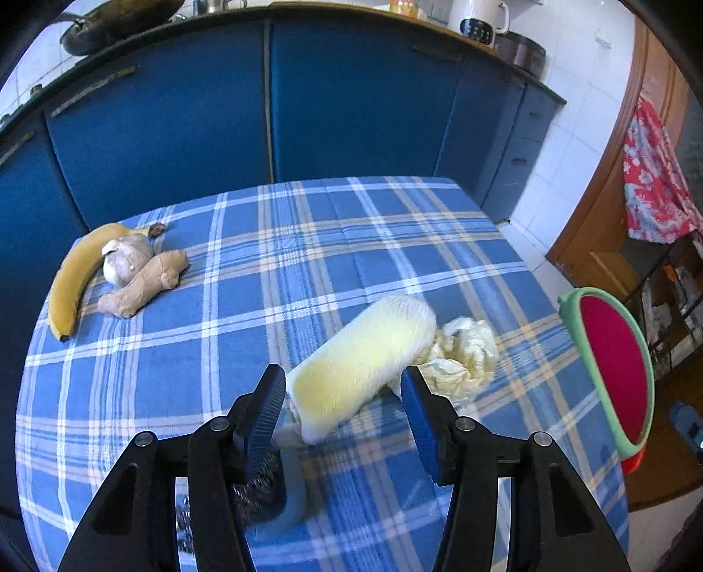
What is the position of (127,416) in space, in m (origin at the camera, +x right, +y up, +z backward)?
(-0.146, -0.077, -0.125)

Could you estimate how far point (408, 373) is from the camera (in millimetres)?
108

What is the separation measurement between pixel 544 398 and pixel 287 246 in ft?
0.790

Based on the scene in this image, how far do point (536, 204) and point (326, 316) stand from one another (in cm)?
140.6

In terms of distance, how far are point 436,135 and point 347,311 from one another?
63.2cm

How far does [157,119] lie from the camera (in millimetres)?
267

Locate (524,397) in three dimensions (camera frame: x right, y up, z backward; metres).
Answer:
(0.128, -0.069, -0.155)

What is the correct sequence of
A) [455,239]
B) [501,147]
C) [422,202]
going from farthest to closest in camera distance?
[501,147] → [422,202] → [455,239]

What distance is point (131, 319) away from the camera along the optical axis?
168 millimetres

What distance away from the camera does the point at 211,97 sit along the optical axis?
294 mm

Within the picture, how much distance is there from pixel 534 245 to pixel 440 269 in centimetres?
135.5

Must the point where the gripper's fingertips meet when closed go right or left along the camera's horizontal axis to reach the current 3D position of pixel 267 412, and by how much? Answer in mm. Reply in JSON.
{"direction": "left", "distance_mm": 28}

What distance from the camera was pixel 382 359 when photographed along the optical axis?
0.123 m

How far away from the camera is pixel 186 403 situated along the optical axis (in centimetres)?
13.9

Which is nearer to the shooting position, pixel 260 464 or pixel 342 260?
pixel 260 464

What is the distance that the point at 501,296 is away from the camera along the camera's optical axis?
20.8cm

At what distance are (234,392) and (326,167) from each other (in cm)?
49.5

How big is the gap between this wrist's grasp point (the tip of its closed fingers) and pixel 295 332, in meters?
0.058

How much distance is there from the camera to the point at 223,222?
0.781 feet

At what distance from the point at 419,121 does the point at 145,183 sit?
591 mm

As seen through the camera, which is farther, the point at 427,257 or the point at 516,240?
the point at 516,240

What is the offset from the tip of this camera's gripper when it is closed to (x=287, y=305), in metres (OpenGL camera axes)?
(-0.041, 0.032, -0.058)

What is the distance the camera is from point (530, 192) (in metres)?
1.058

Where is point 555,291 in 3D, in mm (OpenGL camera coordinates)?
(983, 44, -990)

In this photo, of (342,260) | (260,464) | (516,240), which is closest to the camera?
(260,464)

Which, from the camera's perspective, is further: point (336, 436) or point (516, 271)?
point (516, 271)

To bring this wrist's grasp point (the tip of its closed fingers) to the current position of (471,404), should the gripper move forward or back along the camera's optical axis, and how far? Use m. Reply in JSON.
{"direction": "forward", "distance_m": 0.022}
